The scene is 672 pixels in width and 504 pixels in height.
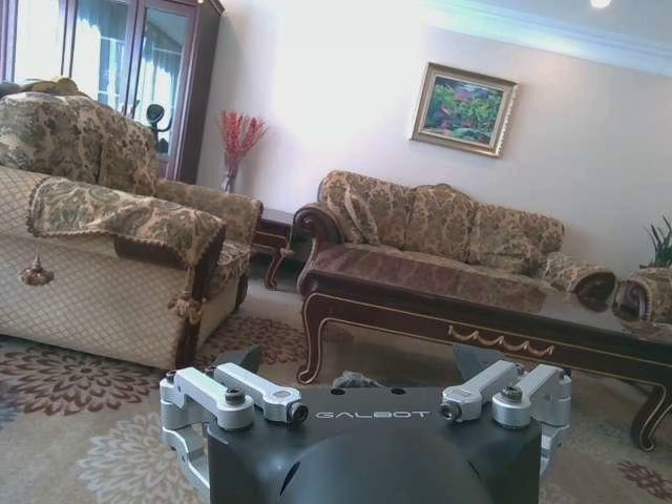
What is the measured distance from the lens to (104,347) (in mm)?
1532

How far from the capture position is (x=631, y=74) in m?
3.489

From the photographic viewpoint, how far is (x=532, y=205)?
3.702 metres

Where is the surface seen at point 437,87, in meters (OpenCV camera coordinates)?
(0.857, -1.454, 3.530)

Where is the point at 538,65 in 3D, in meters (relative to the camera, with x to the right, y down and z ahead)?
(1.710, -1.632, 3.492)

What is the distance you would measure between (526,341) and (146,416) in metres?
1.481

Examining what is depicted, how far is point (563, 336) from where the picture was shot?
171.8 cm

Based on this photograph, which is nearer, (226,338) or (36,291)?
(36,291)

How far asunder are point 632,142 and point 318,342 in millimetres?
3507

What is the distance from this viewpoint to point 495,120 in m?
3.568

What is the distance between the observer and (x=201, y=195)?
7.469ft

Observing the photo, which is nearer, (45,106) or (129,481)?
(129,481)

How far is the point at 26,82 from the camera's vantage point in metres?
1.591

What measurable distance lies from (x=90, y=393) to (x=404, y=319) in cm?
118.7

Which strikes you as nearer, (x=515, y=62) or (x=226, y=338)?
(x=226, y=338)

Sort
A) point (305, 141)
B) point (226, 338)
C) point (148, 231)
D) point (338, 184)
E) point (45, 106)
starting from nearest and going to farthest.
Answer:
point (148, 231), point (45, 106), point (226, 338), point (338, 184), point (305, 141)

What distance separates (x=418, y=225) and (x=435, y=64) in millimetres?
1381

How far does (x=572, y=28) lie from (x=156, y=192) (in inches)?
139.55

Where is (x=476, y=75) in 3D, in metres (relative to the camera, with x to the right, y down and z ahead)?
(1.182, -1.552, 3.501)

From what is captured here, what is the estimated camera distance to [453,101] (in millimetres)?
3550

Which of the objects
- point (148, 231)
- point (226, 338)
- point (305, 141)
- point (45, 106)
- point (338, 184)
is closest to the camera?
point (148, 231)

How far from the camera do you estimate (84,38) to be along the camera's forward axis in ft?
10.420

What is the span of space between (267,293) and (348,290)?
1.355m
